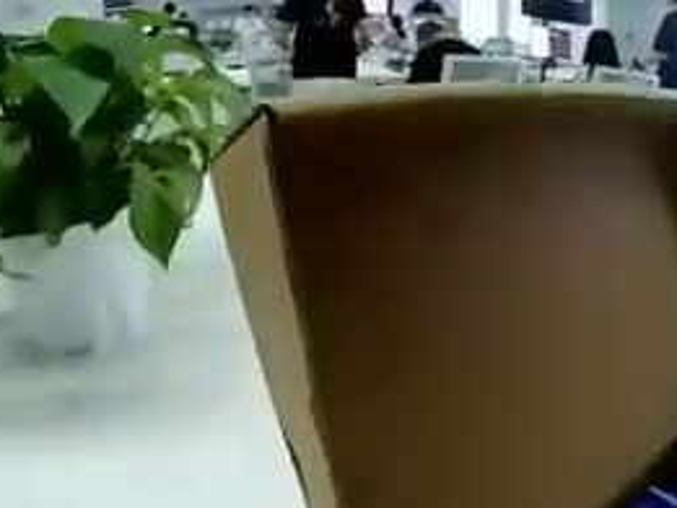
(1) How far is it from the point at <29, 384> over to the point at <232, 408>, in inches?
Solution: 7.7 inches
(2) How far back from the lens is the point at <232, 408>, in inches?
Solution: 15.4 inches
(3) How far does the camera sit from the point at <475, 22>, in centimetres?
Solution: 561.2 centimetres
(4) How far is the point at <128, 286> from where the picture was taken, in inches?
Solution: 18.7 inches
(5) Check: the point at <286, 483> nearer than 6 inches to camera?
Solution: No
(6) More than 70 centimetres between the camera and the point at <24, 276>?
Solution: No
